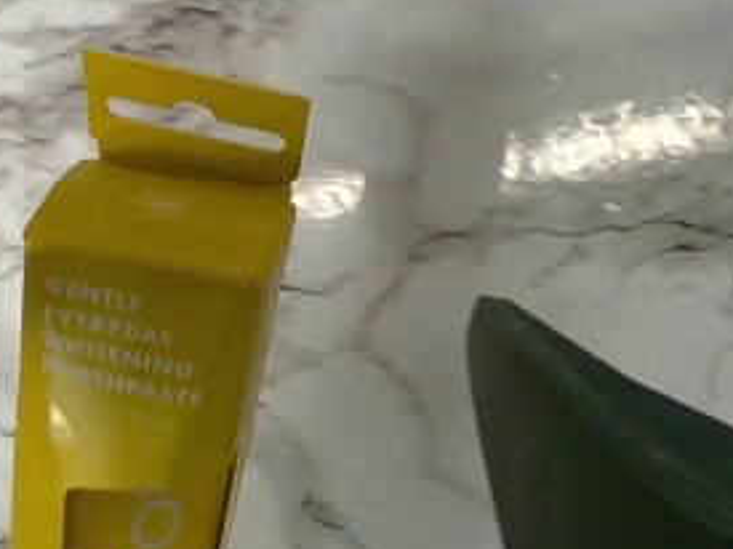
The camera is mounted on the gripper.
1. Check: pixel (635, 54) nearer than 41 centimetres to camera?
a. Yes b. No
a. Yes
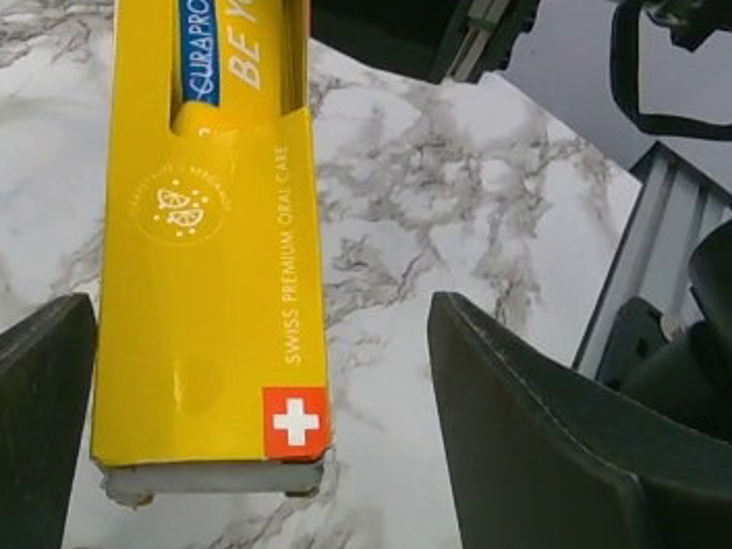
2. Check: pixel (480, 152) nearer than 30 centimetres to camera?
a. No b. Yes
a. No
